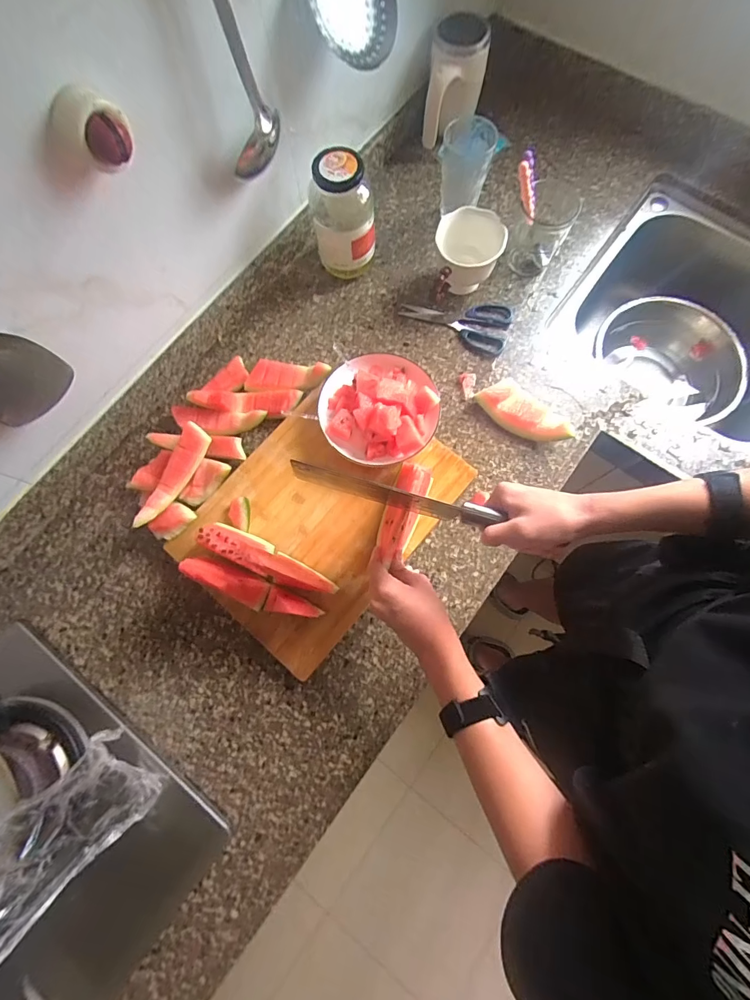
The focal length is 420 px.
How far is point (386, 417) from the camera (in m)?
0.56
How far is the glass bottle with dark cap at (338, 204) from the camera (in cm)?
63.4
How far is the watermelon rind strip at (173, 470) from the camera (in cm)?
57.7
